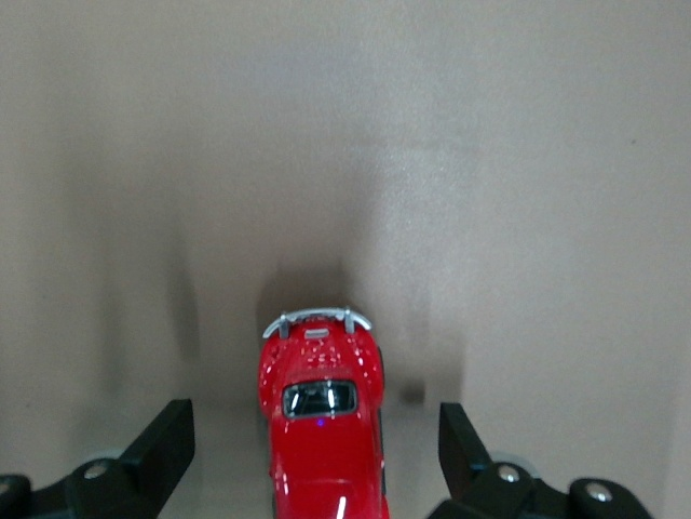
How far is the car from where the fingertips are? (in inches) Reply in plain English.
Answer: I estimate 1.3 inches.
